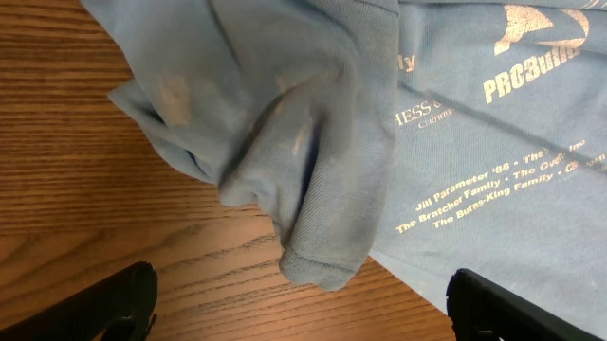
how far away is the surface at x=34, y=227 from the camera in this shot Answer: Roughly 15.1 centimeters.
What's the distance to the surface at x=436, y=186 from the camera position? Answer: It's roughly 17.1 centimeters from the lens.
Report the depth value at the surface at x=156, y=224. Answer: Estimated at 16.1 centimeters.
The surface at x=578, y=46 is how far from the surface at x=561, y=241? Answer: They're about 12.2 centimeters apart.
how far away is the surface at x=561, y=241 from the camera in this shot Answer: Roughly 20.0 centimeters from the viewpoint.
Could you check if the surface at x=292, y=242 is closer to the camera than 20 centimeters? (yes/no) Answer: Yes
